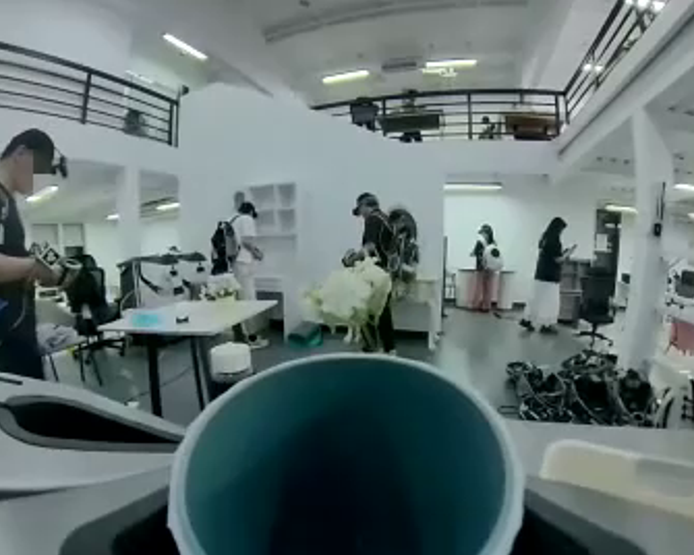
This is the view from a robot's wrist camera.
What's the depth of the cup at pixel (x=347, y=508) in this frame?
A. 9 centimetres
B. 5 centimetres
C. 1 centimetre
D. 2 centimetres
A
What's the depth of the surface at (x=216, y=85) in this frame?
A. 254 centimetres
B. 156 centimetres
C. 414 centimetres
C
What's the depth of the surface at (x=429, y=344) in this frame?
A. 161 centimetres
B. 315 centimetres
B
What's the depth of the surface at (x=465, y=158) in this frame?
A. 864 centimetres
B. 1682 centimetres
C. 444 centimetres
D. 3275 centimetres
C
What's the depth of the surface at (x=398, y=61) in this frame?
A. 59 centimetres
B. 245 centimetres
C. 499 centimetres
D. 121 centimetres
C
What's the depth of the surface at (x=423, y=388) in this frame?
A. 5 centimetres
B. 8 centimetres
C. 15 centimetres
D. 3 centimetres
B
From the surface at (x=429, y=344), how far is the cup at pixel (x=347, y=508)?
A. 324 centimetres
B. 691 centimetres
A
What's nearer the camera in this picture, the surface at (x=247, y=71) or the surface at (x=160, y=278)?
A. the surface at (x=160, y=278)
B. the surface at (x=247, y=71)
A
